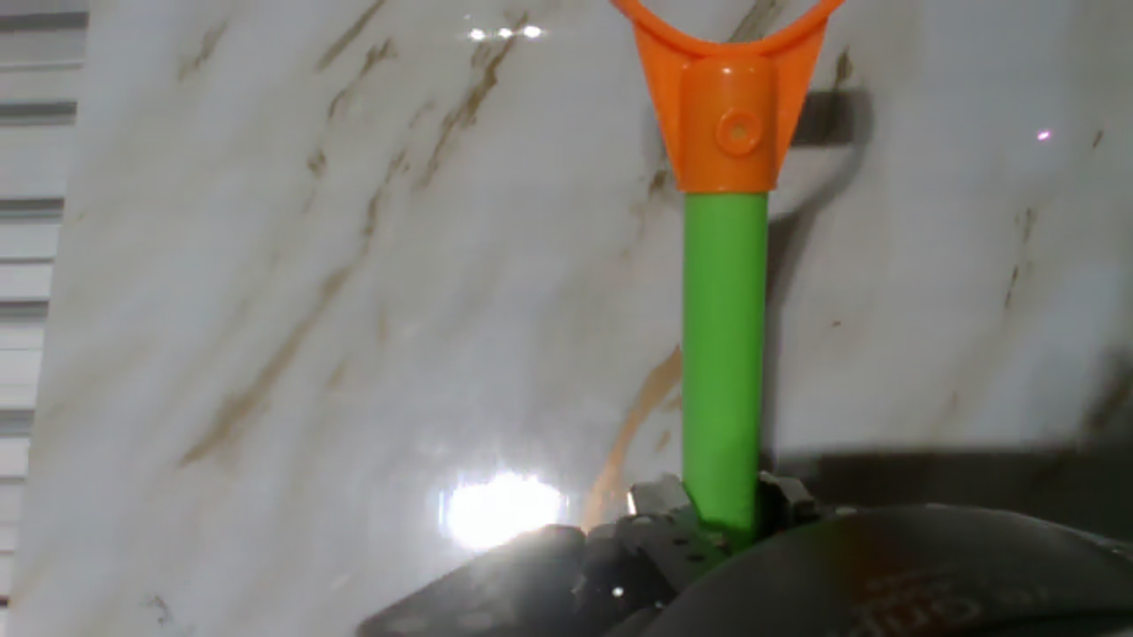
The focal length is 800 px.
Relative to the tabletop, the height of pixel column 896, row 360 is 0.0 cm.
